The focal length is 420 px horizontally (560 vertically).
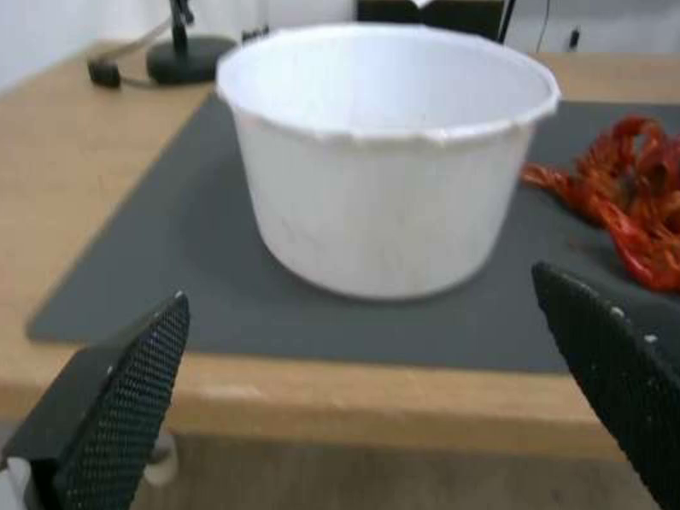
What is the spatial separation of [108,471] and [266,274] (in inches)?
8.27

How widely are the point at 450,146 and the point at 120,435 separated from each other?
7.47 inches

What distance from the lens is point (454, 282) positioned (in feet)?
0.899

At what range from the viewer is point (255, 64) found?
1.073ft

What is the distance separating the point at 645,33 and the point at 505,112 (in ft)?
10.165

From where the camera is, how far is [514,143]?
0.779 feet

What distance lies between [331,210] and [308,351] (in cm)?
6.2

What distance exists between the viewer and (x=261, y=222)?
0.952 feet

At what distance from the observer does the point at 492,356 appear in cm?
23.8

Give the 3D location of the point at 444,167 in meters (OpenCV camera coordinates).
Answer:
(0.057, -0.036, 0.230)

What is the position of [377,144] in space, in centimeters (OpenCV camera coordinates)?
(1.9, -4.2, 21.4)

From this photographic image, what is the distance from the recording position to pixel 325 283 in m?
0.265

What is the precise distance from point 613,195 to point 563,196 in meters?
0.035

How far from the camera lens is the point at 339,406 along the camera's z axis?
0.722ft

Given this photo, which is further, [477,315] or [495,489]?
[495,489]

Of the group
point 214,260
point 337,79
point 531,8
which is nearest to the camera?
point 214,260

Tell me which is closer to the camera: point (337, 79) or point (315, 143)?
point (315, 143)

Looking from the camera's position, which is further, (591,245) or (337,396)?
(591,245)

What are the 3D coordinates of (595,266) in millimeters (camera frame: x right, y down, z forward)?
(181, 6, 301)

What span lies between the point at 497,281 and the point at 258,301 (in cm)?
15.8

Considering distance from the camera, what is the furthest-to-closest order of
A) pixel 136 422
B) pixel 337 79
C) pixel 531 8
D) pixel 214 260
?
1. pixel 531 8
2. pixel 337 79
3. pixel 214 260
4. pixel 136 422

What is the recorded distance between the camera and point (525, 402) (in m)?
0.221

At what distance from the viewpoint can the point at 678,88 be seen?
64.3 centimetres
